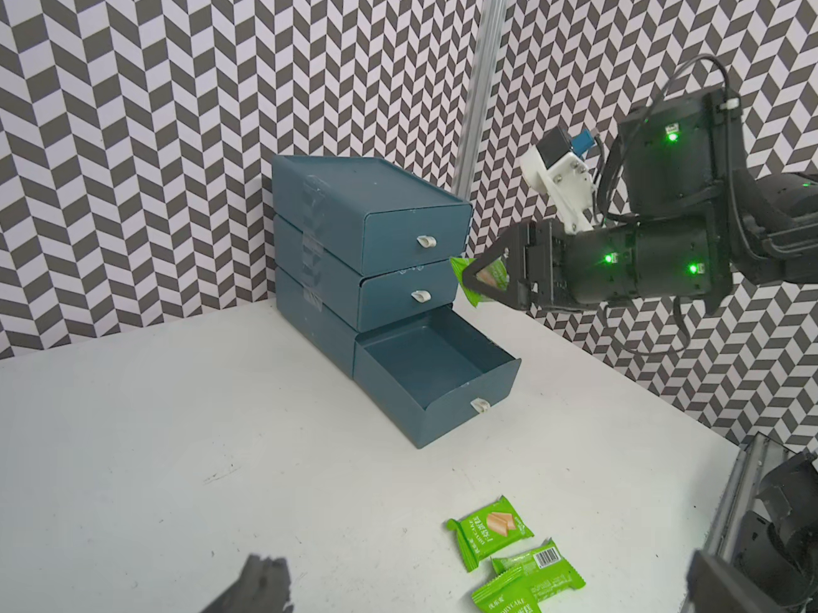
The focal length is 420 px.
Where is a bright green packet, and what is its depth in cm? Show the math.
Location: (483, 538)
Edge pixels: (458, 546), (519, 517)
Apparent size = √((519 − 458)² + (546 − 517)²) = 68 px
Real size ≈ 7.3 cm
Distance from the camera = focal length × real size / apparent size = 420 × 7.3 / 68 = 45.1 cm
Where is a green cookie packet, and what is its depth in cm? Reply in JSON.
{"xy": [550, 574], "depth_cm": 41.2}
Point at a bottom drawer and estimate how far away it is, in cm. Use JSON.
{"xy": [429, 366], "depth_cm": 64.5}
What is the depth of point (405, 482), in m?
0.468
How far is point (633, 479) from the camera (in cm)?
55.4
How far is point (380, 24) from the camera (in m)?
0.659
